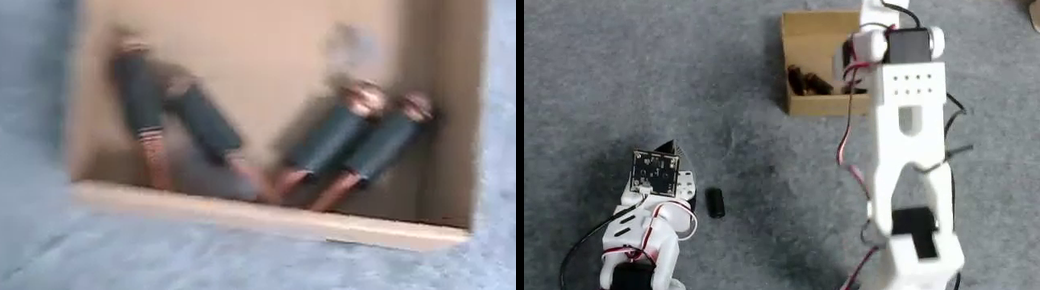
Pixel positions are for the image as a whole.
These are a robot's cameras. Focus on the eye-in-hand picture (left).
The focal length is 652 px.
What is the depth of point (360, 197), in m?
0.30
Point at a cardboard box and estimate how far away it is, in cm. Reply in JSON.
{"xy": [280, 221], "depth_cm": 25.3}
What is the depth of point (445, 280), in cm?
29.6
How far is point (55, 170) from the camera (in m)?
0.30
